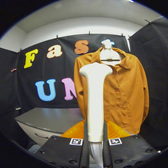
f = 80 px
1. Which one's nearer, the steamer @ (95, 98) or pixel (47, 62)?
the steamer @ (95, 98)
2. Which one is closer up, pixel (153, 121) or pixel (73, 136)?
pixel (73, 136)
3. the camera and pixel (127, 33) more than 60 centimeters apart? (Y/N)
Y
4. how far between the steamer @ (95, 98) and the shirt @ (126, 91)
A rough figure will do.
approx. 32 centimeters
